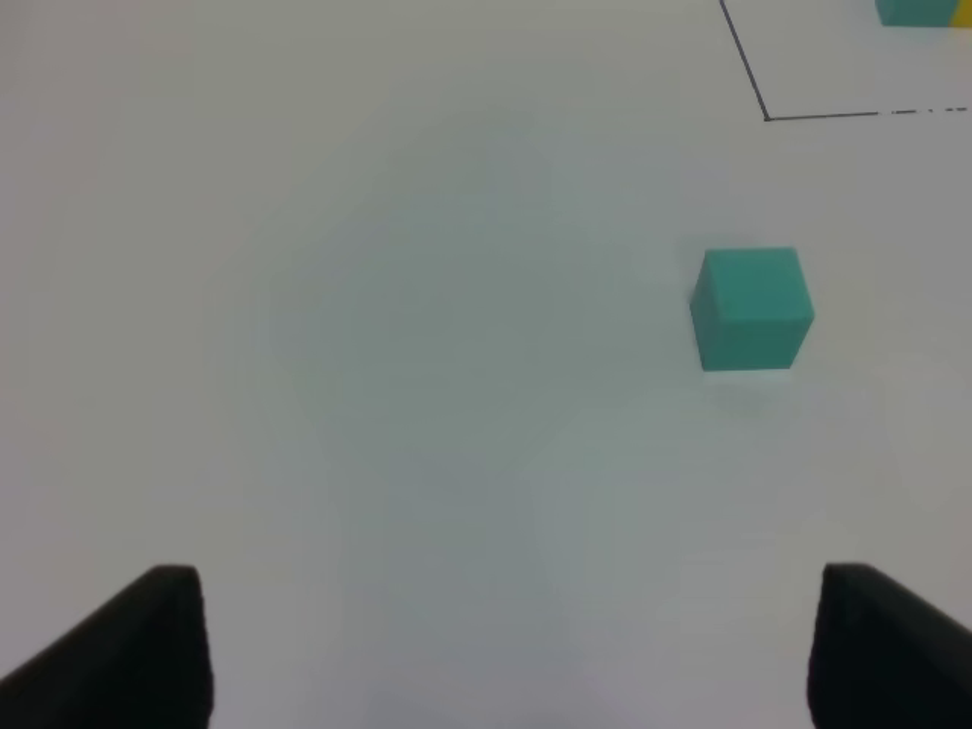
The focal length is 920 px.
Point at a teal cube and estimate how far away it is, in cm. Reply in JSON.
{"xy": [751, 307], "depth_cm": 35.1}
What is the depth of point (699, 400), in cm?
36.0
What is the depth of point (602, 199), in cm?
42.1
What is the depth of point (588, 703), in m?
0.29
